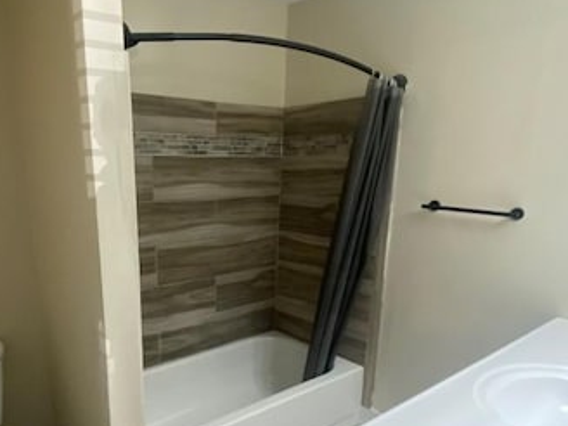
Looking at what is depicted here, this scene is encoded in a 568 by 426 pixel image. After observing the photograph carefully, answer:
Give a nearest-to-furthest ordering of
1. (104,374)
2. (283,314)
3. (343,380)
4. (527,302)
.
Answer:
(104,374), (527,302), (343,380), (283,314)

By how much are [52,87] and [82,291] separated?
0.66 metres

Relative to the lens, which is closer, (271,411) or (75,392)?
(75,392)

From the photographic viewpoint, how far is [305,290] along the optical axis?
2.82 m

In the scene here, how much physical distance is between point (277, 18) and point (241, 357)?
2.00 meters

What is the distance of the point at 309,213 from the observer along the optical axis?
9.09 ft

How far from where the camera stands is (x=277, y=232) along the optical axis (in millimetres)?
2963

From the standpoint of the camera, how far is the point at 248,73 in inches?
107

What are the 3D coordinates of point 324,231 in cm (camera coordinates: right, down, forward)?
(21, 12, 268)

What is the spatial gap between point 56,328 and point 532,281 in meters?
1.96

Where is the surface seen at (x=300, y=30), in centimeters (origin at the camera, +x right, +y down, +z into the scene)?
(6, -98, 278)

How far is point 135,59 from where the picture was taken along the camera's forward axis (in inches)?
88.2

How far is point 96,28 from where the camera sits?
4.08ft

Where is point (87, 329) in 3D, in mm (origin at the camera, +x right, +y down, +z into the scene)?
(-679, 403, 1445)

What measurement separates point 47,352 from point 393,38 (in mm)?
2162

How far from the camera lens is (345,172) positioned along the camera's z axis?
2.47m

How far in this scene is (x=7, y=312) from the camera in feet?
5.73

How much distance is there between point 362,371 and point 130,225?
168cm

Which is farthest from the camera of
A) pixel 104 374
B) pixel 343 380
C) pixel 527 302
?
pixel 343 380

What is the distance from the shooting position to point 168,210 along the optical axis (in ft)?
7.87

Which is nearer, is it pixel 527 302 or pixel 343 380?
pixel 527 302

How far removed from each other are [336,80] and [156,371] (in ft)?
6.02

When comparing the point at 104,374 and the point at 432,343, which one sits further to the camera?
the point at 432,343
